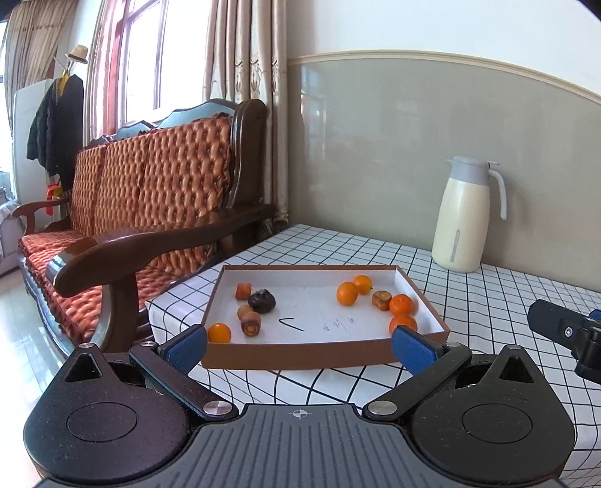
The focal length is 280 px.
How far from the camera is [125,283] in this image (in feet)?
1.58

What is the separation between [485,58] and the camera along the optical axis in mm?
483

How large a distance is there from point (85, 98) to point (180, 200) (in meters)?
1.59

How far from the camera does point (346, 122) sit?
75.9 centimetres

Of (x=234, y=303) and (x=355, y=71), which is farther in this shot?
(x=355, y=71)

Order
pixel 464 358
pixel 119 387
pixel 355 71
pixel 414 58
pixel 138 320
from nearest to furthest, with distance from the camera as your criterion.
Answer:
pixel 119 387
pixel 464 358
pixel 138 320
pixel 414 58
pixel 355 71

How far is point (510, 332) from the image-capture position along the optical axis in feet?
1.25

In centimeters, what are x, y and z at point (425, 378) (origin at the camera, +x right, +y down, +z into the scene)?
(3.7, 3.5, 7.1)

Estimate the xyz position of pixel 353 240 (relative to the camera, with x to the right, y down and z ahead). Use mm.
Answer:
(152, -52, 780)

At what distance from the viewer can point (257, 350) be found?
12.40 inches

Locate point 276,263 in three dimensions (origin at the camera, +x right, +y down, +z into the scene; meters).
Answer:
(-0.052, 0.010, 0.628)

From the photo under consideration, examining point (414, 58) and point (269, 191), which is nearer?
point (414, 58)

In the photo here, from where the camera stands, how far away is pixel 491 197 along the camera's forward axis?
615 millimetres

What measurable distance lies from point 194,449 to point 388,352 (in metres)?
0.33

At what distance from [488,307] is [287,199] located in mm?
682

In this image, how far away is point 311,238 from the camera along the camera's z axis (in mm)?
788

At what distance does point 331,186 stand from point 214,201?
0.36 m

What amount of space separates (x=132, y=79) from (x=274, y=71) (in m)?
1.34

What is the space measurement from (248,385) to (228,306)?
151mm

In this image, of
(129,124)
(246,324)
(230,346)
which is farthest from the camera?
(129,124)

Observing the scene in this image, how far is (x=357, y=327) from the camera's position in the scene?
41.7 cm

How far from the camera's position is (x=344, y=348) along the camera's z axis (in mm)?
323
